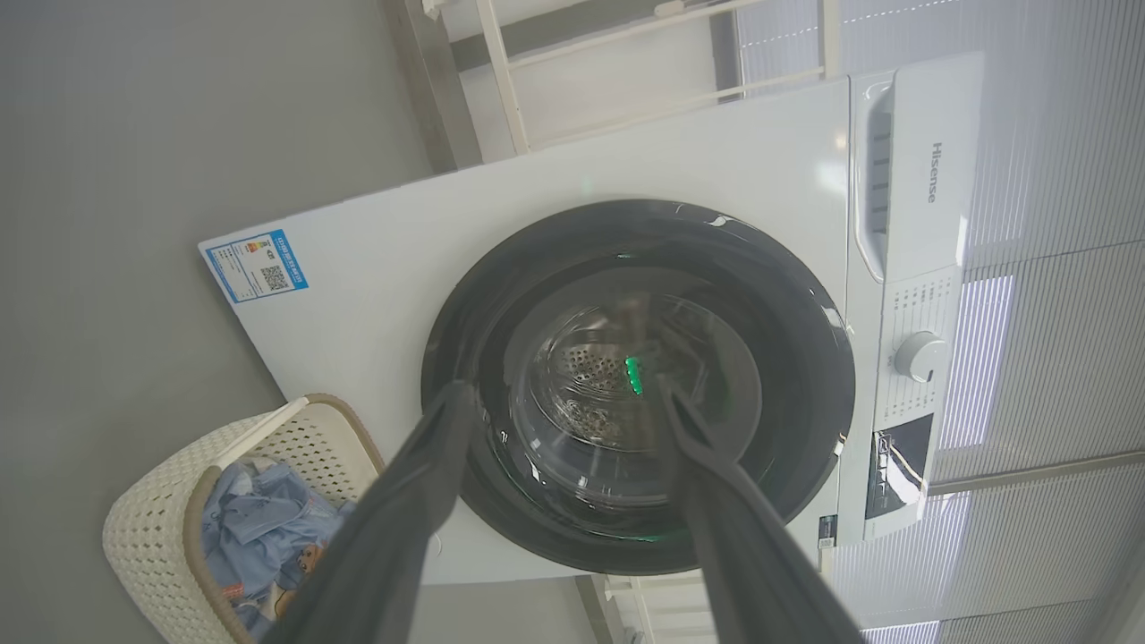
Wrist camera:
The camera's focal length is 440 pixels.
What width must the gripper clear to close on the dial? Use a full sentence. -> The dial is approximately 1.8in in width.
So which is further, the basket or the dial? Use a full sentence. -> Looking at the basket and the dial, the one further back is the dial.
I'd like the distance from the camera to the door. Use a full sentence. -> The range from the camera to the door is 17.2in.
